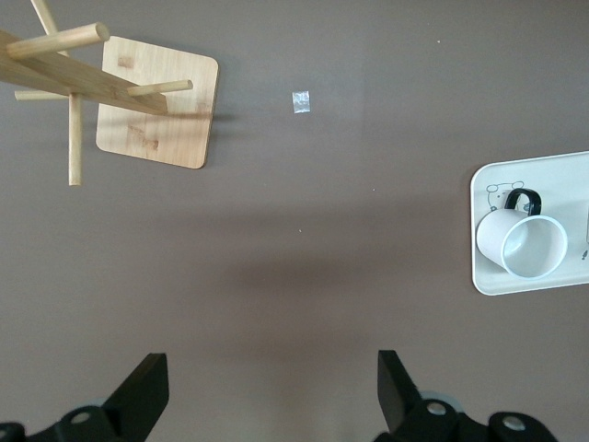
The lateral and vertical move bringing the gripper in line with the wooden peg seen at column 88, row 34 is 10.8 cm to the left and 16.7 cm up.
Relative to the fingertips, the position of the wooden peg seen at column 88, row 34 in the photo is higher.
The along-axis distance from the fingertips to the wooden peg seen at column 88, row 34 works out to 5.1 cm.
